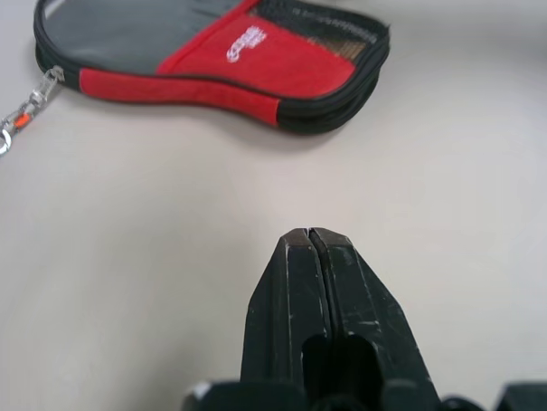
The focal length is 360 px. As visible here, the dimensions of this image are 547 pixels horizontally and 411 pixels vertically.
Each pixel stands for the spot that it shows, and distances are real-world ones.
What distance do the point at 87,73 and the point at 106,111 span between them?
25mm

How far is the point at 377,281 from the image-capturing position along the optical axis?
69 millimetres

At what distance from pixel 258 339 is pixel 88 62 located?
23.4 cm

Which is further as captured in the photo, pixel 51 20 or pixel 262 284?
pixel 51 20

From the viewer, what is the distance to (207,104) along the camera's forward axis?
0.24 m

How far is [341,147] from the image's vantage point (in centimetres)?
21.7

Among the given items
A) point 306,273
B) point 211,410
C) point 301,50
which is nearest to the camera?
point 211,410

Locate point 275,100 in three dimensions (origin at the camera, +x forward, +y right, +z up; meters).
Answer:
(0.202, 0.001, 0.059)

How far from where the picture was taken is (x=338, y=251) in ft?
0.25

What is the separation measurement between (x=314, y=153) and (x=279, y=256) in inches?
5.77

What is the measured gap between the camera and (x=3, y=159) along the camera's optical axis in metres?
0.22

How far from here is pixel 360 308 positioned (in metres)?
0.06

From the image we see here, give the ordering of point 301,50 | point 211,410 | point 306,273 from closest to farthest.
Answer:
point 211,410, point 306,273, point 301,50

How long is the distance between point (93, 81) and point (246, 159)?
0.11 m

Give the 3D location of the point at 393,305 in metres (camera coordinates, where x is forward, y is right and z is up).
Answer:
(0.065, 0.022, -0.018)

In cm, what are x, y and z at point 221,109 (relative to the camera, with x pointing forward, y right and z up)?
(23.7, -3.4, 6.4)

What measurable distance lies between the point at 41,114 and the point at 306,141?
0.18 metres

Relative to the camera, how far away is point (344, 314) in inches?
2.42

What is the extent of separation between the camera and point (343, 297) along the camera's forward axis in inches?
2.55

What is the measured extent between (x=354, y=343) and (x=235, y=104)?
17.9 centimetres

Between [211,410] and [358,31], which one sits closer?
[211,410]

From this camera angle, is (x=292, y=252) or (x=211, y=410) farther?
(x=292, y=252)

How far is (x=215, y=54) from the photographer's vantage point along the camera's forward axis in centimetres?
22.5
